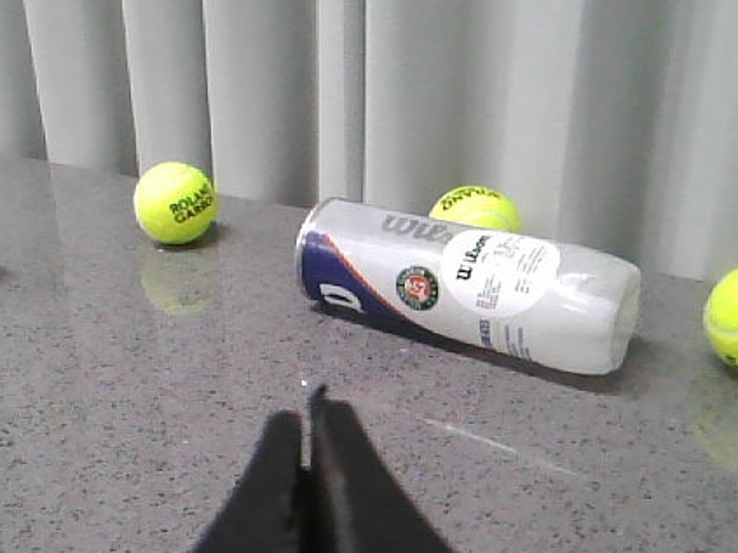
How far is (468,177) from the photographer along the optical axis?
73.6 cm

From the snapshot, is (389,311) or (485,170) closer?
(389,311)

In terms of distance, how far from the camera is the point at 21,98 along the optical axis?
92.3 cm

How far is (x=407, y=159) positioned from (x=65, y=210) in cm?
32.8

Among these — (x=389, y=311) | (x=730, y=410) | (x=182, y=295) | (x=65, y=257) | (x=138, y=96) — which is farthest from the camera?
(x=138, y=96)

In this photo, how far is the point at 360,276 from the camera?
554 millimetres

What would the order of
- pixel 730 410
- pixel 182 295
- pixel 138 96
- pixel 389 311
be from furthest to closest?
pixel 138 96
pixel 182 295
pixel 389 311
pixel 730 410

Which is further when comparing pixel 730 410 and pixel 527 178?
pixel 527 178

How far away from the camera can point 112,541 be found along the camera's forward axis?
15.41 inches

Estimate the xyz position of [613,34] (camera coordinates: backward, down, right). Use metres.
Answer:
(-0.630, -0.175, 0.175)

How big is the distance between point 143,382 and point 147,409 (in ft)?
0.10

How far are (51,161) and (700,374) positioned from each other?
2.265ft

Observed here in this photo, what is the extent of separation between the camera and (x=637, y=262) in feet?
2.34

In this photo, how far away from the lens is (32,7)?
829 millimetres

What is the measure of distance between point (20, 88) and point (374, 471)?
3.068 ft

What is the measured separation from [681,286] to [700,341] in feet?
0.27

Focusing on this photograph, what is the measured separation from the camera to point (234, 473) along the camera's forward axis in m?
0.44

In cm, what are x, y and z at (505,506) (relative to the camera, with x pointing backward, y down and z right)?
(-42.2, 10.9, 6.4)

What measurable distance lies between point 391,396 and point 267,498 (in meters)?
0.42

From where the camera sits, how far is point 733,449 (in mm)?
470

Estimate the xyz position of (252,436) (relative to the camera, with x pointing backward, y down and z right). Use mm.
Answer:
(-468, 87, -64)

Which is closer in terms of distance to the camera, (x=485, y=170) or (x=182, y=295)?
(x=182, y=295)

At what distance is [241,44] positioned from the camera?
740 mm
